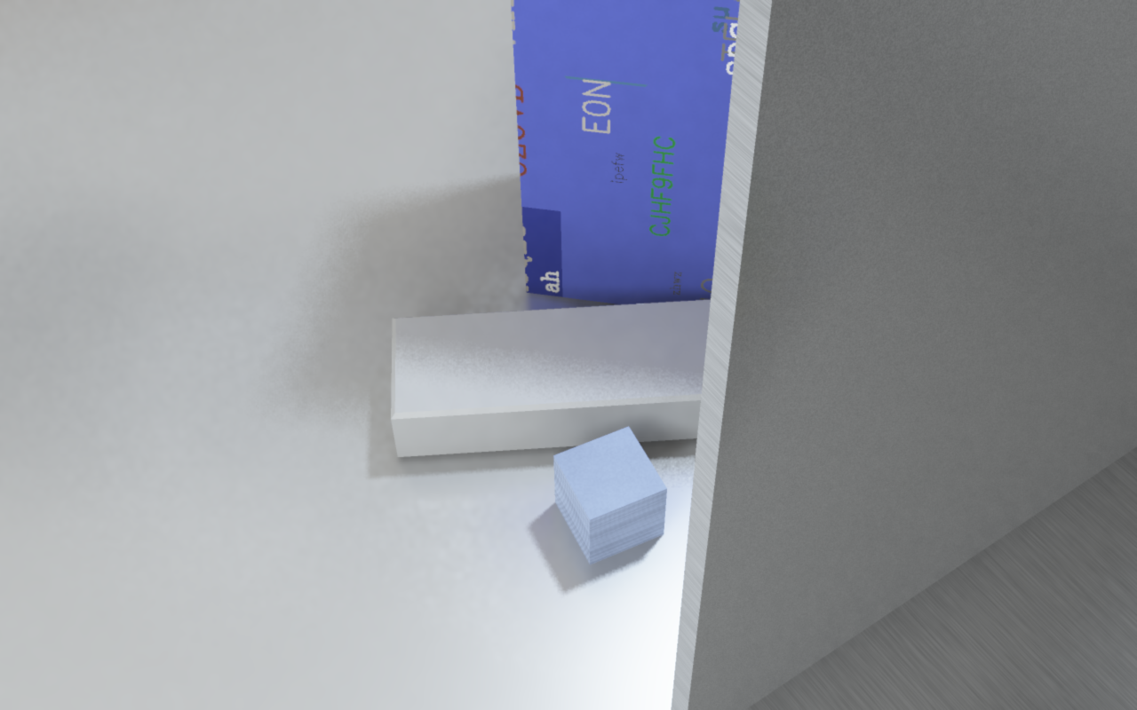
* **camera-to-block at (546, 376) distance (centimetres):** 44
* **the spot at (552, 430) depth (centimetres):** 45
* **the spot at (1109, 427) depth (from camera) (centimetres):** 41
